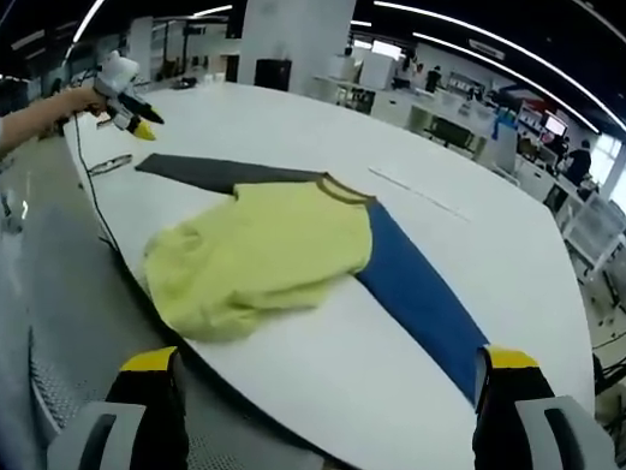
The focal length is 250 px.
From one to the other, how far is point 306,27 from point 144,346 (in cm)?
323.6

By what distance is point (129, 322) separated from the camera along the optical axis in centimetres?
24.9

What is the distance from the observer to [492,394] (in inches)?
2.27

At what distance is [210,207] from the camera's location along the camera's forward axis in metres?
0.432

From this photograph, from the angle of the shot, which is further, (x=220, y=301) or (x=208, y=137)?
(x=208, y=137)

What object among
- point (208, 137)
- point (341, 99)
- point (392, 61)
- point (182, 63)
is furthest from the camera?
point (182, 63)

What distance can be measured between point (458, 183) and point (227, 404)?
32.12 inches

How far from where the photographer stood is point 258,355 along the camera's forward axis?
254 mm

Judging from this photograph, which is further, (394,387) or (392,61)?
(392,61)

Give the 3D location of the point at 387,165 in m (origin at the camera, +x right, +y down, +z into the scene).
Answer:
(0.212, -0.202, 0.692)

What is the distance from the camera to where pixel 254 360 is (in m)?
0.248

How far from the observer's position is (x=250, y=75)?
9.136 feet

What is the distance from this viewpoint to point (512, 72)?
140.82 inches

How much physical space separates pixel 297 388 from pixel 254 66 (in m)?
3.477

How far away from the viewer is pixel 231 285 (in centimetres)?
30.9

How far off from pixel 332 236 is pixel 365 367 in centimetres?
21.5

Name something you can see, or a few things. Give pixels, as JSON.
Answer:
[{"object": "white mesh chair", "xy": [237, 469]}]

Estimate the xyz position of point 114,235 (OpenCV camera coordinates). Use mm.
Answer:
(-346, -2, 344)
